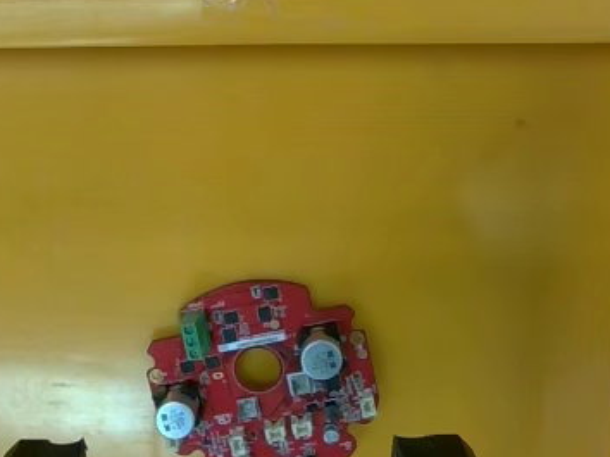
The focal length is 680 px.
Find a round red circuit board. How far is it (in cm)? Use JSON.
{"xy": [262, 383], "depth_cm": 28.1}
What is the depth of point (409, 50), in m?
0.247
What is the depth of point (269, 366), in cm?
27.9
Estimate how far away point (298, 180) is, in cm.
26.2
